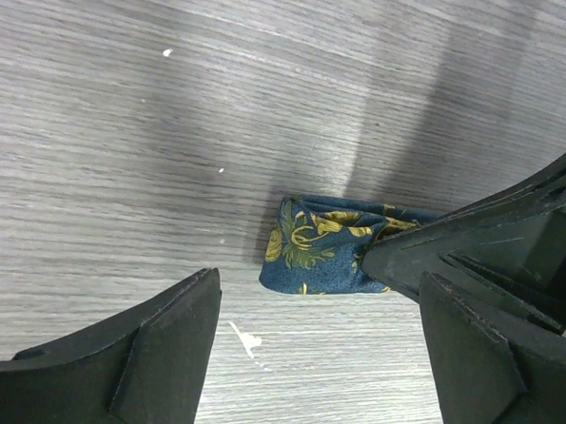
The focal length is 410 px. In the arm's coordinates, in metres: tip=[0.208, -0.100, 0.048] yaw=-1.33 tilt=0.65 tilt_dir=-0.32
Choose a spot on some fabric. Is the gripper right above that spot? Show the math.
Fabric: pixel (326, 228)
Going straight down, the gripper lands at: (303, 263)
Offset right in the picture ≈ 0.009 m
Offset up in the picture ≈ 0.014 m
Picture right, in the arm's axes = (cos(yaw), sin(yaw)) = (cos(-1.33), sin(-1.33)) = (0.238, -0.971)
Picture up, in the arm's axes = (-sin(yaw), cos(yaw)) = (0.971, 0.238)
Move = offset right · picture right + offset up · picture up = 0.009 · (0.238, -0.971) + 0.014 · (0.971, 0.238) = (0.016, -0.005) m
Target = tip + move = (0.208, -0.100) + (0.016, -0.005) = (0.224, -0.105) m
Length of the move = √(0.016² + (-0.005)²) = 0.017 m
Lined up (within 0.02 m)? 0.017 < 0.02, so yes
